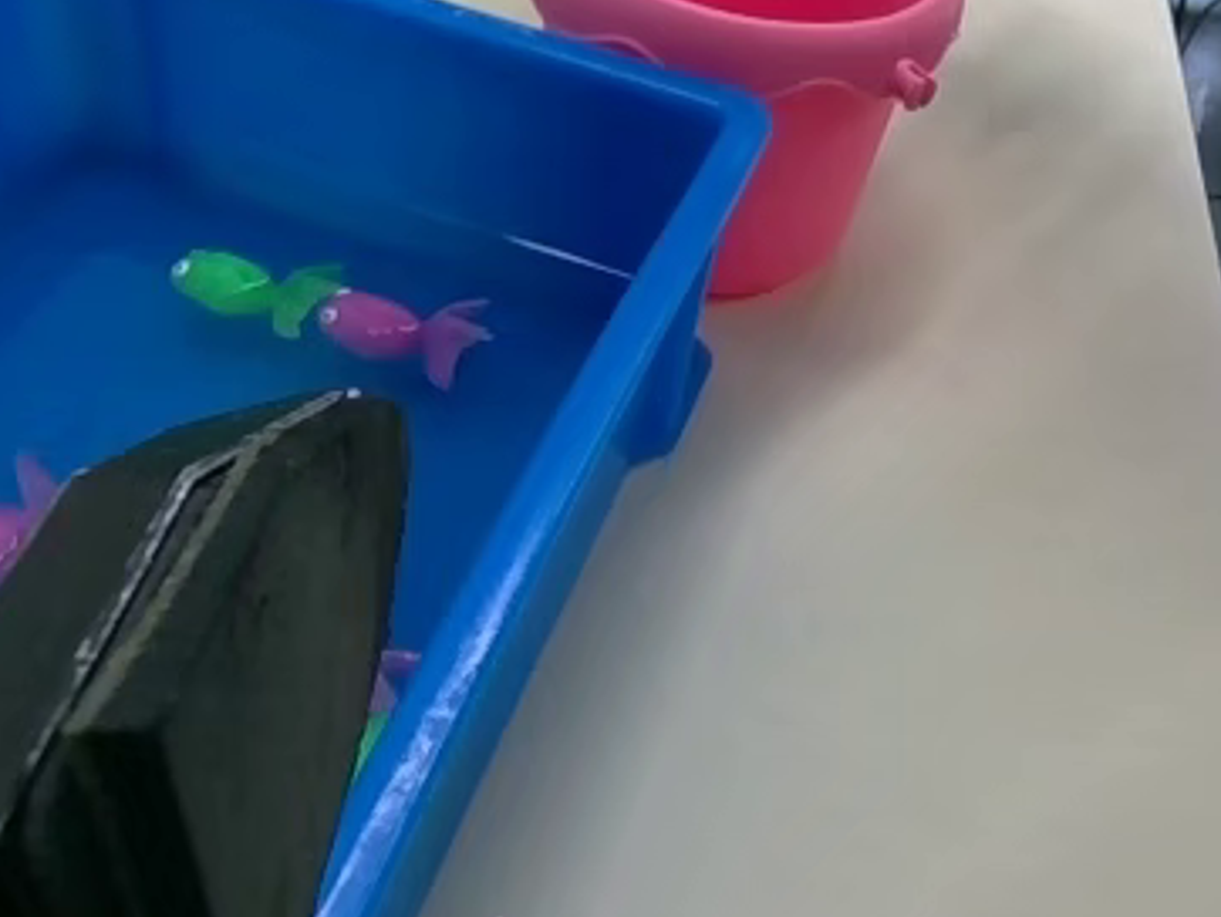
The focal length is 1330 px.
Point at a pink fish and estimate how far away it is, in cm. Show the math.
Pixel: (372, 325)
Edge pixels: (330, 334), (471, 346)
Size in pixels = √((471 - 330)² + (346 - 334)²) = 142 px
Real size ≈ 3.3 cm
Distance = focal length × real size / size in pixels = 1330 × 3.3 / 142 = 30.9 cm
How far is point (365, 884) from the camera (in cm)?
17.3
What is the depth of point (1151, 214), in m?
0.46
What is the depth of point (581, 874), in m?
0.26
